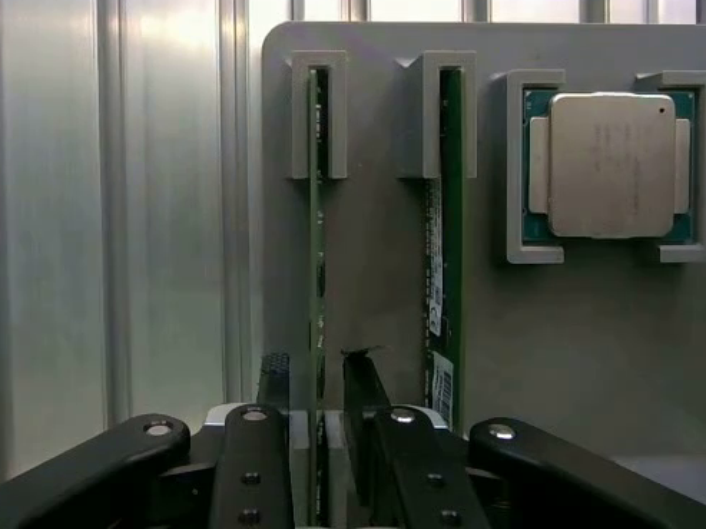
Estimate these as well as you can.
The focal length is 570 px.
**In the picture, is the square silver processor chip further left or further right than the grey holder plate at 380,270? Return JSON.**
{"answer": "right"}

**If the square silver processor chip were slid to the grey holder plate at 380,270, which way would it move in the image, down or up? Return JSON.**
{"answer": "down"}

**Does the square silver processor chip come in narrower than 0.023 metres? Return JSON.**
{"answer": false}

